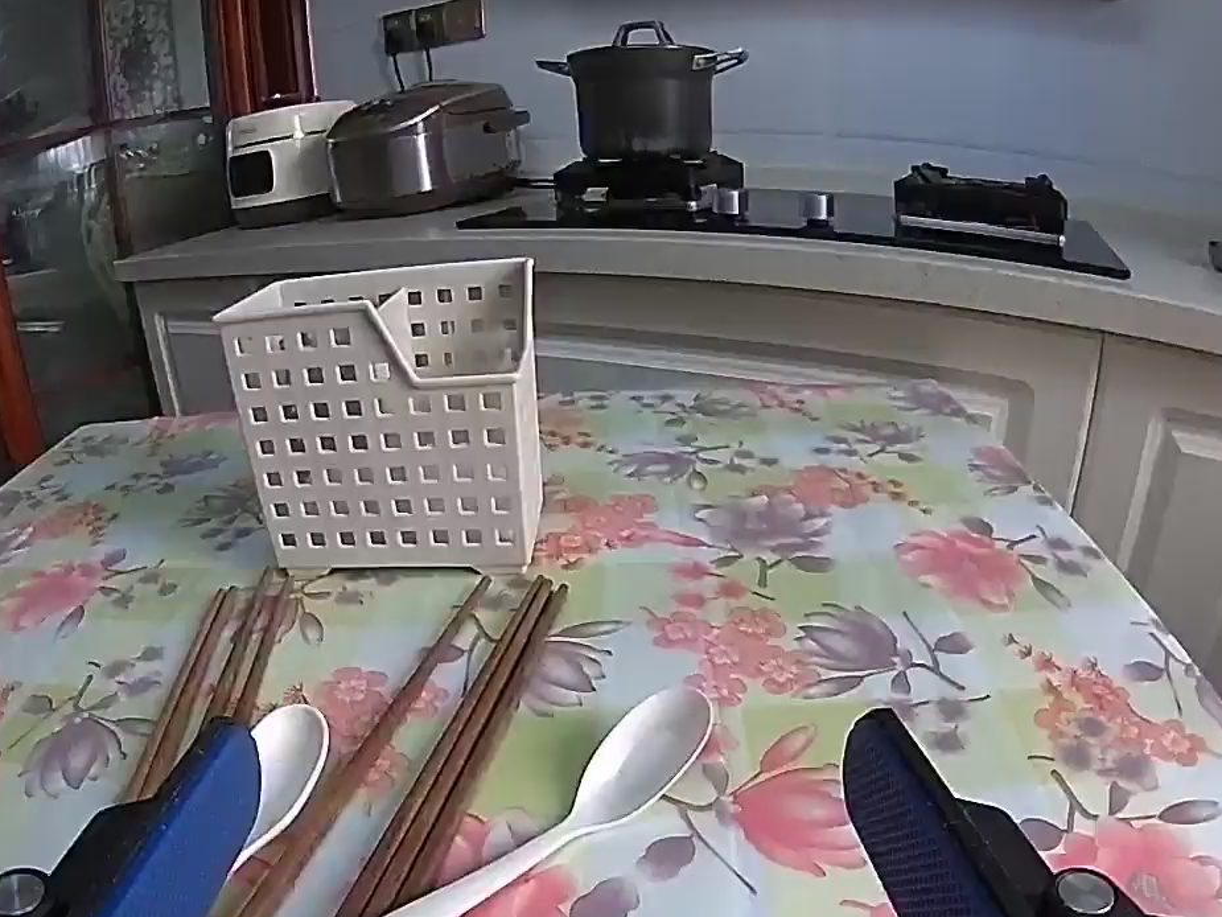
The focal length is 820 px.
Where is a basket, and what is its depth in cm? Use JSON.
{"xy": [383, 394], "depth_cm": 37.4}
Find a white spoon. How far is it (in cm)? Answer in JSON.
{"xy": [662, 733], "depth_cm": 28.7}
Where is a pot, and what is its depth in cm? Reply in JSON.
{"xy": [640, 95], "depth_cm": 95.3}
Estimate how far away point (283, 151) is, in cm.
129.7
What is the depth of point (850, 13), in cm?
104.9
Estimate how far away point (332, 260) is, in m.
1.03
